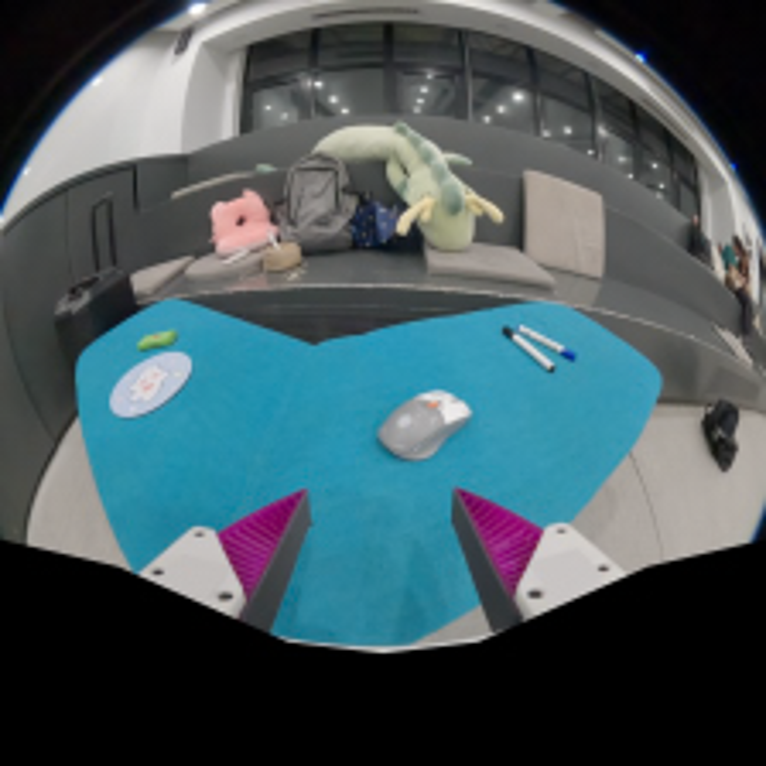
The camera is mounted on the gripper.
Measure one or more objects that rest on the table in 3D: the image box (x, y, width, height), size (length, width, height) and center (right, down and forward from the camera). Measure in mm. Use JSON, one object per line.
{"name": "gray computer mouse", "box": [380, 390, 92, 72], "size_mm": [114, 58, 36], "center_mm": [55, 51, 359]}

